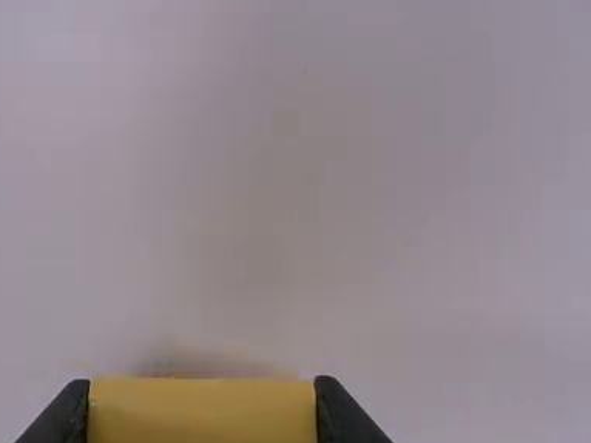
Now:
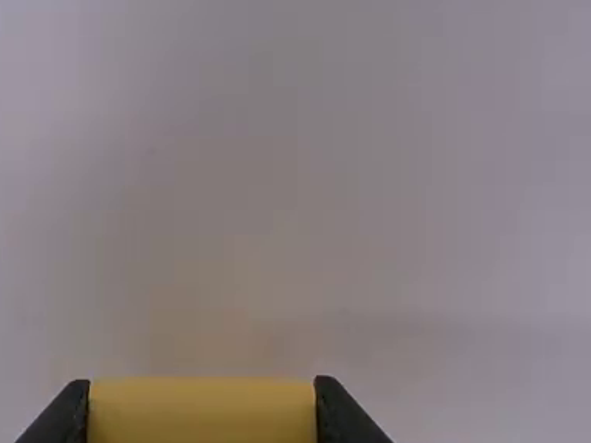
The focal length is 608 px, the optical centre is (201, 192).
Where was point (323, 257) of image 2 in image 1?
[417, 169]
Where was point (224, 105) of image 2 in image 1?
[364, 34]
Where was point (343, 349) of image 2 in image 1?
[418, 249]
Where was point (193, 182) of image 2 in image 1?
[328, 92]
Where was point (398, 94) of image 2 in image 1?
[502, 47]
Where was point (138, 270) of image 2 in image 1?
[269, 156]
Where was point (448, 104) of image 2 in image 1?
[539, 60]
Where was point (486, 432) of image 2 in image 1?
[520, 341]
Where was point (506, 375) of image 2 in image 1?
[545, 295]
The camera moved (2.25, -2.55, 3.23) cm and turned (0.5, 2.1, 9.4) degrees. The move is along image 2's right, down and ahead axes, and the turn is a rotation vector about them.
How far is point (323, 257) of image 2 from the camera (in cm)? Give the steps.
In image 1: (417, 169)
Lens distortion: small
With the camera's turn undone = (417, 169) rotated by (-0.5, -2.1, -9.4) degrees = (386, 142)
Shift in y = 142 - 257 = -115 px
Pixels from centre = 142 - 192 = -50 px
Depth = (focal length × move down - pixels from centre × move ahead) / shift = (608 × (-2.55) - (-50) × 3.23) / (-115) = (-1550.4 - (-161.5)) / (-115) = -1388.9 / (-115) = 12.1 cm
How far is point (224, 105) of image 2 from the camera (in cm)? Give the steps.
In image 1: (364, 34)
Lens distortion: small
With the camera's turn undone = (364, 34) rotated by (-0.5, -2.1, -9.4) degrees = (313, 19)
Shift in x = 313 - 224 = 89 px
Pixels from centre = 313 - 201 = 112 px
Depth = (focal length × move right - pixels from centre × move ahead) / shift = (608 × 2.25 - 112 × 3.23) / 89 = (1368 - 361.76) / 89 = 1006.24 / 89 = 11.3 cm
